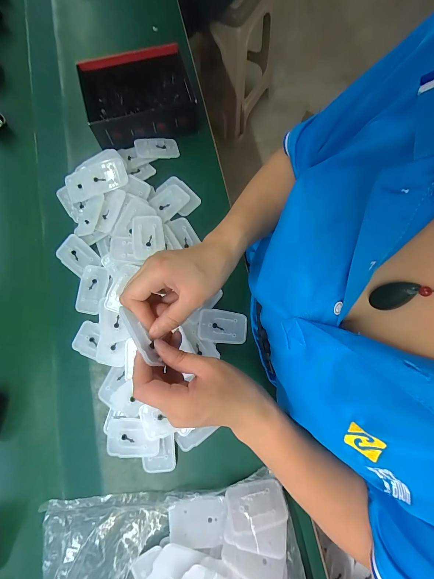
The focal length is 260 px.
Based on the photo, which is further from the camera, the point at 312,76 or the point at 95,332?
the point at 312,76

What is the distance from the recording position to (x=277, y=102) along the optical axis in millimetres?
1271

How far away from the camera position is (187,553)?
28.6 centimetres

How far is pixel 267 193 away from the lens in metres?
0.312

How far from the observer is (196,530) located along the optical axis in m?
0.303

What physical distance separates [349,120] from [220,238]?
148mm

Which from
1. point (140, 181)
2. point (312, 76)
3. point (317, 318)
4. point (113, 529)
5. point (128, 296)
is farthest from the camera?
point (312, 76)

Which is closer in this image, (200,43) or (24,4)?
(24,4)

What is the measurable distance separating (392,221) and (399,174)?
26mm

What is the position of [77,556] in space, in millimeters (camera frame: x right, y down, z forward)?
(-161, 308, 304)

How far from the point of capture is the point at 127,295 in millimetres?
235

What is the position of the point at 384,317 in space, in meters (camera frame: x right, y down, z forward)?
(0.111, 0.018, 0.175)

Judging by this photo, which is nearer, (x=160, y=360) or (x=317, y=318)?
(x=317, y=318)

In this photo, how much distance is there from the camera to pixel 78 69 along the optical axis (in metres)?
0.422

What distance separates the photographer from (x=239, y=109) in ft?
3.875

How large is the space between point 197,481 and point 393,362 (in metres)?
0.305

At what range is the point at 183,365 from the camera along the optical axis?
237 millimetres

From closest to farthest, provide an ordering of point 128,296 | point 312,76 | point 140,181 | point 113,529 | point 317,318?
1. point 317,318
2. point 128,296
3. point 113,529
4. point 140,181
5. point 312,76

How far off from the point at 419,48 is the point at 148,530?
51.8 cm

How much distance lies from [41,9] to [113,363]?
772 mm

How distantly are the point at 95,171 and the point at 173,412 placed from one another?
368 mm

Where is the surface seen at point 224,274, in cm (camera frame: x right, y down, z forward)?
(0.7, -1.4, 25.6)

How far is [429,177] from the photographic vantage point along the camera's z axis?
133 mm
